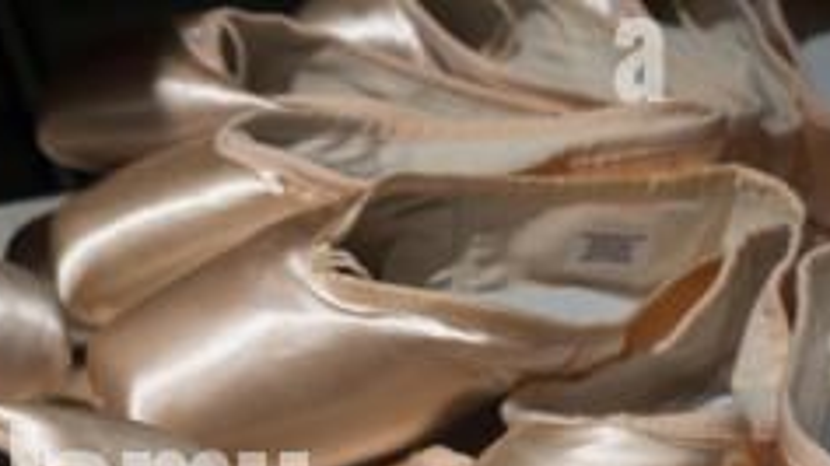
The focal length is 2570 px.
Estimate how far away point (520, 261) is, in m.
0.728
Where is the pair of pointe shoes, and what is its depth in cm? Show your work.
Position in the image: (439, 310)
Opposite edges: (96, 387), (803, 211)
Span in pixels = √((803 − 96)² + (387 − 211)²) = 729 px
True span ≈ 19.0 cm
Distance from the camera = focal length × true span / span in pixels = 2570 × 19.0 / 729 = 67.0 cm
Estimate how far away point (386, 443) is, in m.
0.669
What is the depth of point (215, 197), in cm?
75.8
